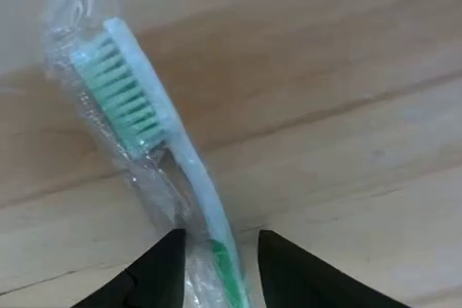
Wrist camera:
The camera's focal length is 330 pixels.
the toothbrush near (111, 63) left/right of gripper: left
